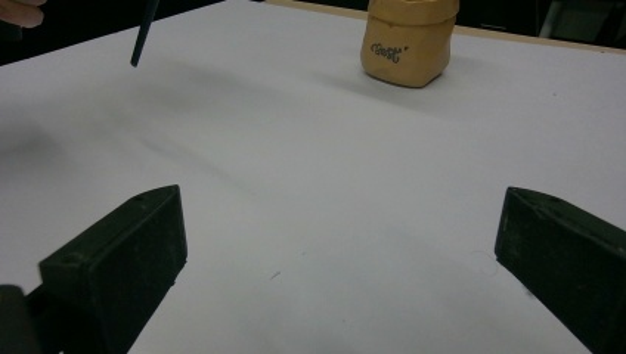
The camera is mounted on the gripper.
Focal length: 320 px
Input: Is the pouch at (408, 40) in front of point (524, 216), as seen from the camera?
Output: no
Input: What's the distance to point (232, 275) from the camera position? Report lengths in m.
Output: 0.170 m
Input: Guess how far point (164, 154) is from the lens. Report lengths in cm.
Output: 25.6 cm
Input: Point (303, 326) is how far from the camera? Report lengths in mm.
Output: 147 mm
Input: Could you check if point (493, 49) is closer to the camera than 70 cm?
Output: yes
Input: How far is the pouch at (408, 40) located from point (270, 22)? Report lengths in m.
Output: 0.289 m
